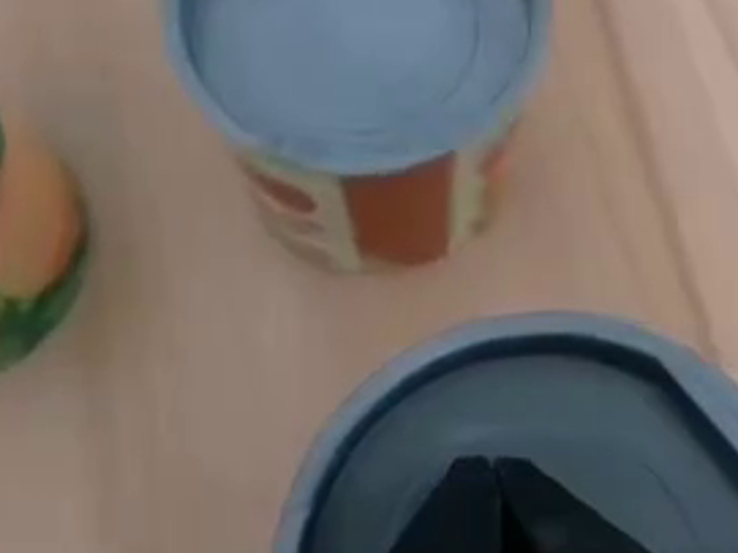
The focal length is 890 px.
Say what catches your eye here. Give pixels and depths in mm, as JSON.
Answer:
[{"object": "can", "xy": [695, 459], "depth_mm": 109}]

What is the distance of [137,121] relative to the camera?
0.848 feet

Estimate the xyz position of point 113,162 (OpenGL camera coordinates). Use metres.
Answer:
(-0.072, 0.032, -0.256)

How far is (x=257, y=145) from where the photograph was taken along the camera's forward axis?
0.148 meters

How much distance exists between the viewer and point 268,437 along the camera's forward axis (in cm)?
23.2

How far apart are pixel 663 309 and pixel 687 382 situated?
134 millimetres

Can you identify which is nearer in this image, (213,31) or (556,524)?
(556,524)

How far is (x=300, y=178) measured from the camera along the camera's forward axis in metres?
0.153

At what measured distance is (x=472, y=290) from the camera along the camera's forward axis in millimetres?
237

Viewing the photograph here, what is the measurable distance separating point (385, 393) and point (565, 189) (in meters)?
0.148

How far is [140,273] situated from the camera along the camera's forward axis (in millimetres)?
246

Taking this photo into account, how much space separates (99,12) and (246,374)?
0.117 meters

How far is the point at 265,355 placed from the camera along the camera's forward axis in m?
0.238

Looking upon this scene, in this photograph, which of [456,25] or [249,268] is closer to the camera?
[456,25]

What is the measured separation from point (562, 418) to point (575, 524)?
3.1 centimetres

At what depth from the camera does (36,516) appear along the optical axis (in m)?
0.231

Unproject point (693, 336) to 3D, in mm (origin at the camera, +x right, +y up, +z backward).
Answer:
(88, -16, -233)

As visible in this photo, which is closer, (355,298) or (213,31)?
(213,31)
